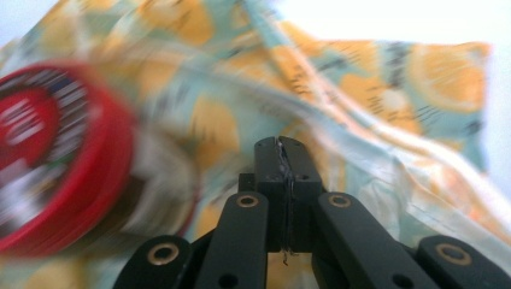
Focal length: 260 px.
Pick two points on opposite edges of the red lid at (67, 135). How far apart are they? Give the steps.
Actual span: about 6.0 cm
Opposite edges: (67, 62), (67, 246)
Apparent span = 246 - 62 = 184 px
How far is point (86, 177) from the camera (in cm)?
7.1
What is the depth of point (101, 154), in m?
0.07
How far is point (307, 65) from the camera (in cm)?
12.5
